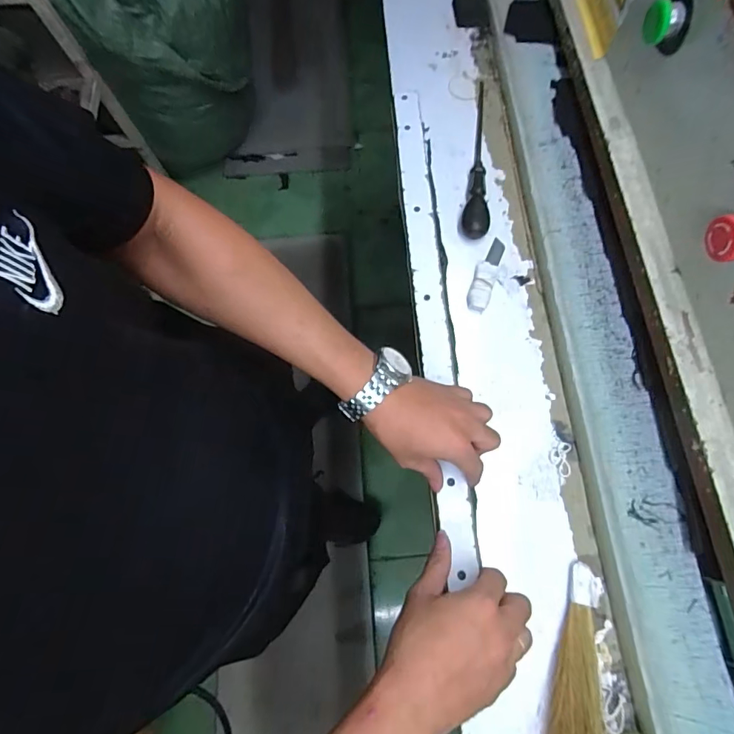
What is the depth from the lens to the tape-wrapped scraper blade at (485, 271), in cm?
56.0
